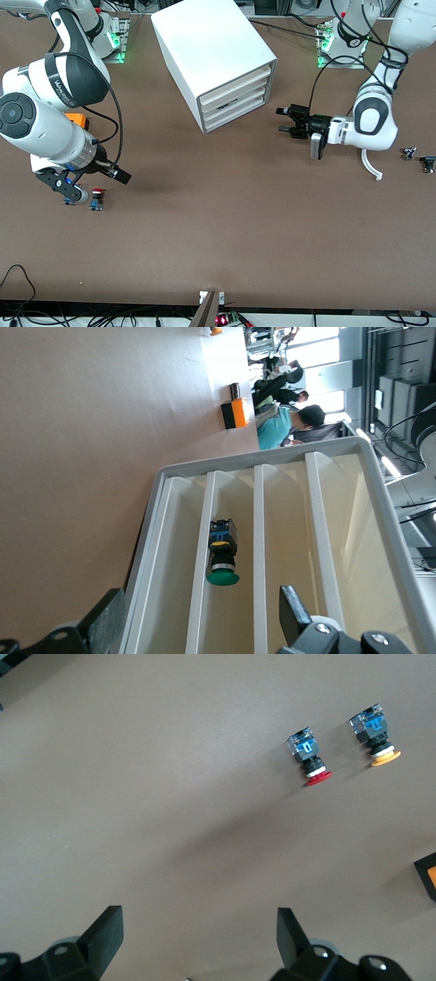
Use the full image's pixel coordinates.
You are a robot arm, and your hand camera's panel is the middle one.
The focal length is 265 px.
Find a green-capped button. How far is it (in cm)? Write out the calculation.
Pixel: (222, 555)
Edge pixels: (223, 519), (223, 585)
Apparent size = 585 - 519 = 66 px
Physical size: about 8.2 cm
Depth = focal length * physical size / apparent size = 265 * 8.2 / 66 = 32.9 cm
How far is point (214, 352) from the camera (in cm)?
78.2
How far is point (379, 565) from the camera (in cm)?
26.5
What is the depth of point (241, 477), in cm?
37.2
